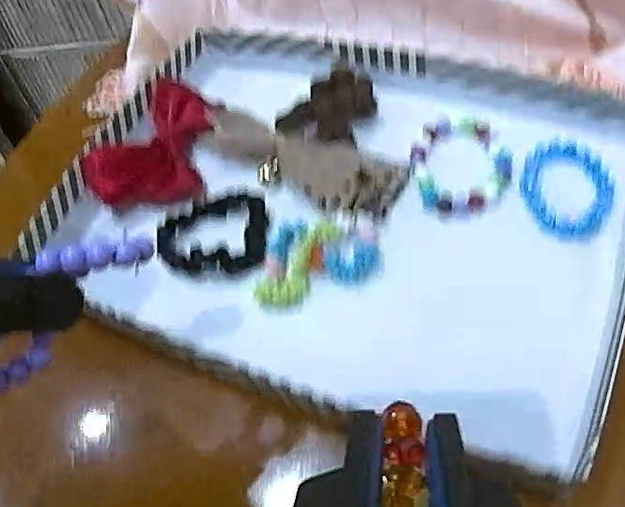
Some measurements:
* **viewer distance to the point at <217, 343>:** 11.5 inches
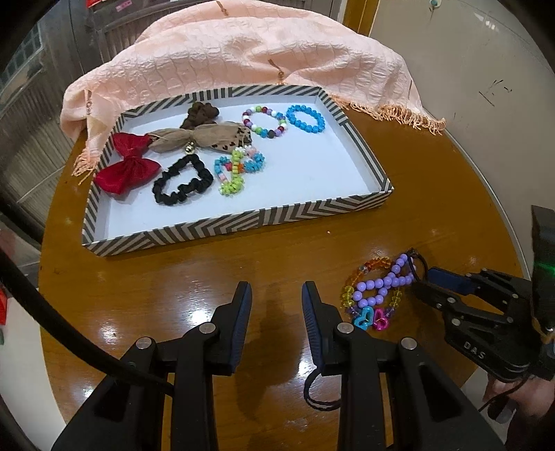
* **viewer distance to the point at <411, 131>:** 13.3 inches
